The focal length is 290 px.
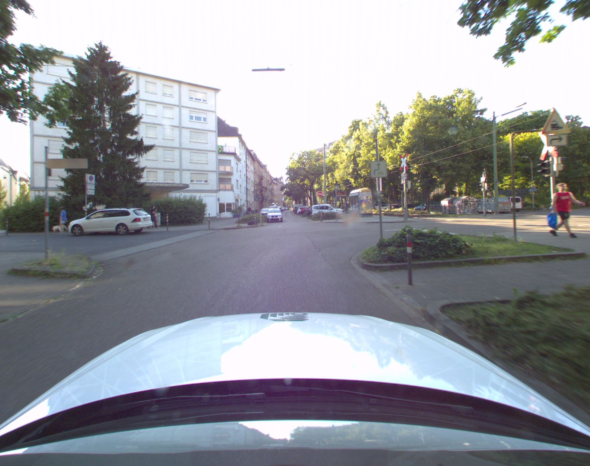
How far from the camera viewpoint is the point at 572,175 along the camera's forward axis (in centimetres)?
4202

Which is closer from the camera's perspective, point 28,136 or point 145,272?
point 145,272

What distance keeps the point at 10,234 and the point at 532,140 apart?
247 feet

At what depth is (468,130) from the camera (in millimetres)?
33451

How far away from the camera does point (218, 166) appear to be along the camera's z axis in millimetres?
41183

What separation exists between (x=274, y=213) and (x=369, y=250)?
23.1 meters

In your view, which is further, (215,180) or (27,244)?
(215,180)

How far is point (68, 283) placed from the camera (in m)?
6.20

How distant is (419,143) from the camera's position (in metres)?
33.5

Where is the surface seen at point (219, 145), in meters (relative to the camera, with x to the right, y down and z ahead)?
(-12.18, -13.86, 44.55)

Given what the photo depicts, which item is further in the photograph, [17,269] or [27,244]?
[27,244]

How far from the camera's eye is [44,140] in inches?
1157

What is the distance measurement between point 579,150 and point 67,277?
2284 inches

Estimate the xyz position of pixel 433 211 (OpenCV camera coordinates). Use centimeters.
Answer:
(1801, -298, 3897)

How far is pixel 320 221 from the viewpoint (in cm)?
2596

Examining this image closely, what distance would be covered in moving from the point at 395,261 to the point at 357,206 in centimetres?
2510

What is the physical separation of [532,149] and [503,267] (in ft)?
217

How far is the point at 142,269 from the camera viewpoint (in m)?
7.42

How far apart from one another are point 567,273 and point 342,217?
947 inches

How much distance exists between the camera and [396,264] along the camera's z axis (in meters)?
6.79

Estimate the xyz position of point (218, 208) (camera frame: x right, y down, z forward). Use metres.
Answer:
(-11.40, -3.67, 41.57)

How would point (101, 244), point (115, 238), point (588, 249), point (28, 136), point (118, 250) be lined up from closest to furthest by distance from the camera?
point (588, 249) < point (118, 250) < point (101, 244) < point (115, 238) < point (28, 136)

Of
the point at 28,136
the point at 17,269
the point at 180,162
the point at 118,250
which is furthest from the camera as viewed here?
the point at 180,162
